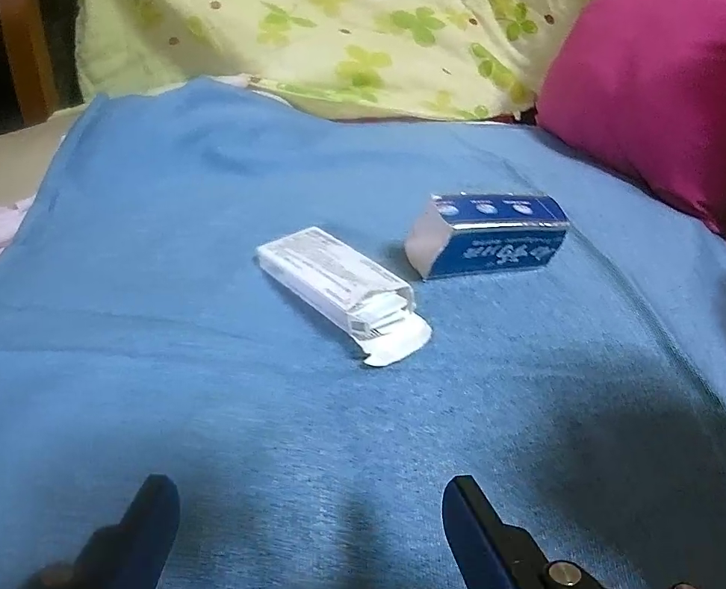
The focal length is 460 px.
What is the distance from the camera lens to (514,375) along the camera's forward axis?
215 mm

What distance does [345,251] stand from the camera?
0.915ft

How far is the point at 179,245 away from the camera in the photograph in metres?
0.328

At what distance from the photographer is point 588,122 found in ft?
1.698

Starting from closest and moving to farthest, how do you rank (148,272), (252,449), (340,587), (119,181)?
(340,587) → (252,449) → (148,272) → (119,181)

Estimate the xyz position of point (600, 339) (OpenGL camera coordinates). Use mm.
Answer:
(135, -20, -234)

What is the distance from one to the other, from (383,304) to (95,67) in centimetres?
90.7

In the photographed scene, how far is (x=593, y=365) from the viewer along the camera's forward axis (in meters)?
0.218

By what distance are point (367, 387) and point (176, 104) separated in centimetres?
45.9

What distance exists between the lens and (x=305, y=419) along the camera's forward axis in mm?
195

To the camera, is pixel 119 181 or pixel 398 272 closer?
pixel 398 272

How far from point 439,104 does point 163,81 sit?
0.533 meters

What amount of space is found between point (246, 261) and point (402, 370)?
0.141 metres

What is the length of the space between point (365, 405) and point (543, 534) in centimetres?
9.7

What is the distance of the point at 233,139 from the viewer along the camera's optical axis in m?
0.497

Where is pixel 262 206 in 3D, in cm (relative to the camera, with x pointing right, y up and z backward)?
(-8.3, 7.6, -37.9)

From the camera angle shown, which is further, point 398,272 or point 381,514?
point 398,272

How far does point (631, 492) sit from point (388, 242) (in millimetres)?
222

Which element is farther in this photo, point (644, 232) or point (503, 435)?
point (644, 232)

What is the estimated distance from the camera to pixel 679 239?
34.7cm

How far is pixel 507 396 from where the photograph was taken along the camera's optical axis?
205 millimetres

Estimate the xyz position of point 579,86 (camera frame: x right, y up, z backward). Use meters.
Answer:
(0.291, 0.285, -0.519)

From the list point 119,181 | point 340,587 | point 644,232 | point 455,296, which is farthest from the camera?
point 119,181
